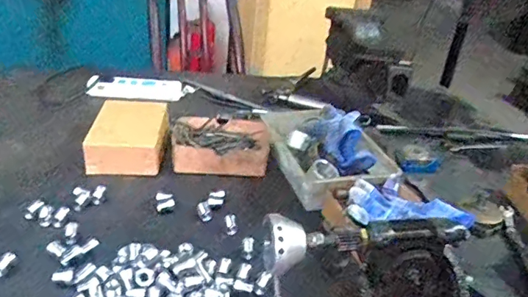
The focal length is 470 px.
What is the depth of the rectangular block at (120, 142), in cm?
83.7
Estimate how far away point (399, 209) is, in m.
0.670
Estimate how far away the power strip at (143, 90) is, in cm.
107.7
